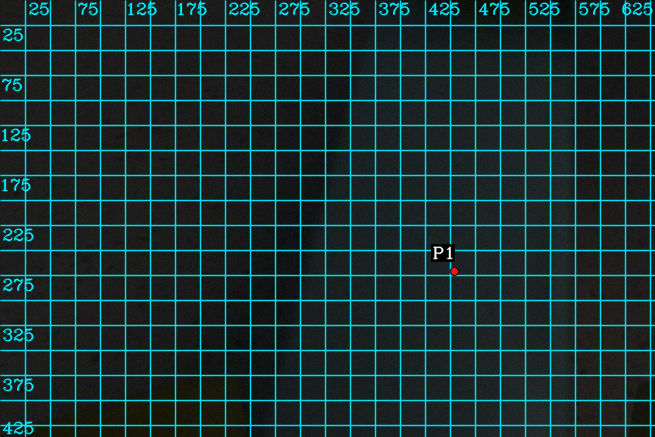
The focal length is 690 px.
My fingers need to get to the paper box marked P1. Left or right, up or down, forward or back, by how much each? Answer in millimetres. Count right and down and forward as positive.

+3, -10, +20

